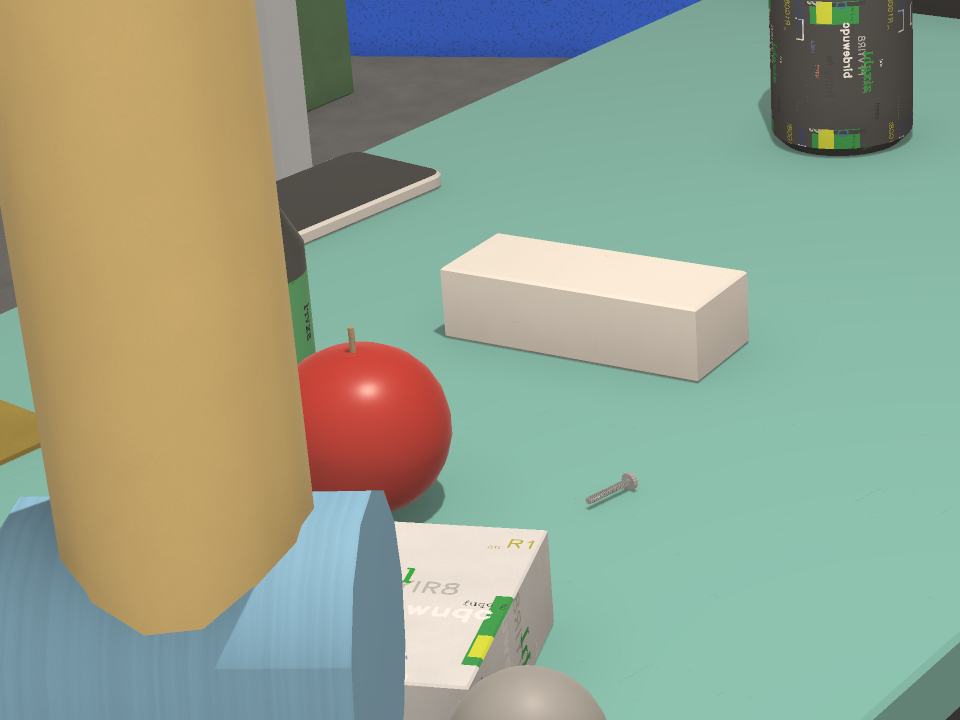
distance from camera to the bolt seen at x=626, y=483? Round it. around 0.98 m
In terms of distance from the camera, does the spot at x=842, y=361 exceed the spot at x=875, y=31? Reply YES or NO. NO
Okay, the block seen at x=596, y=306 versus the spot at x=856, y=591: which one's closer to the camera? the spot at x=856, y=591
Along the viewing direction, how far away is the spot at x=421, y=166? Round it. around 1.34 m
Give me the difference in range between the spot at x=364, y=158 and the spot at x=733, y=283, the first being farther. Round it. around 0.27 m
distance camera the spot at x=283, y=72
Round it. around 2.23 m
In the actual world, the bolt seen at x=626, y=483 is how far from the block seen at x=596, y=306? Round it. around 0.13 m
